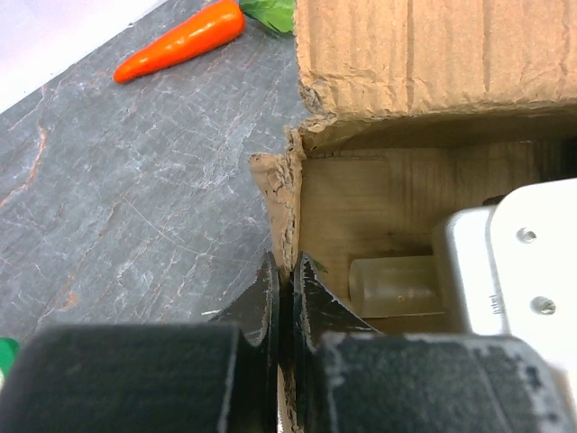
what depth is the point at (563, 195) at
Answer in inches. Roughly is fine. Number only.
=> 4
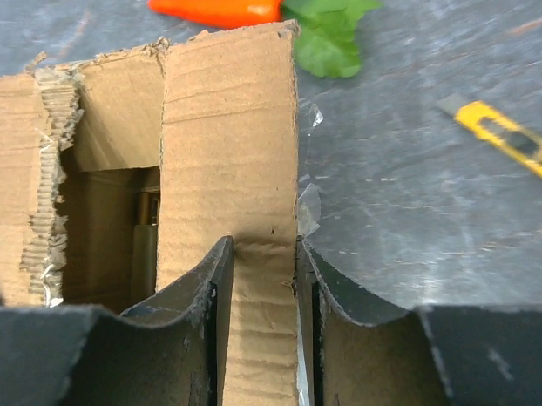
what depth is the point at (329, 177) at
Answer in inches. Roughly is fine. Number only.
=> 13
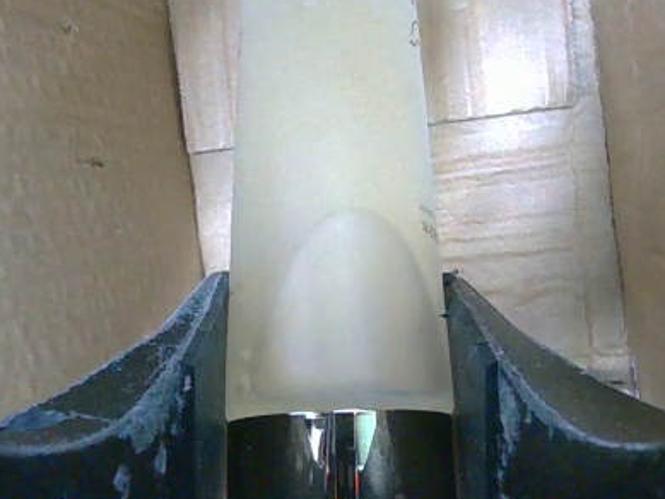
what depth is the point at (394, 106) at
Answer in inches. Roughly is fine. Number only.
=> 5
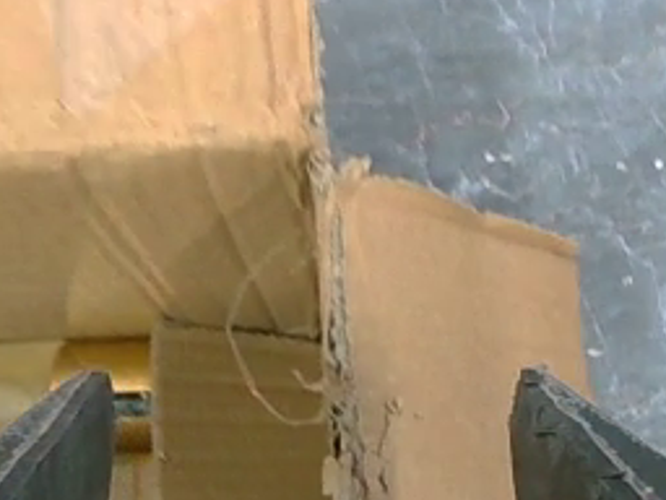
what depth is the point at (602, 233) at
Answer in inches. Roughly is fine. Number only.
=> 14
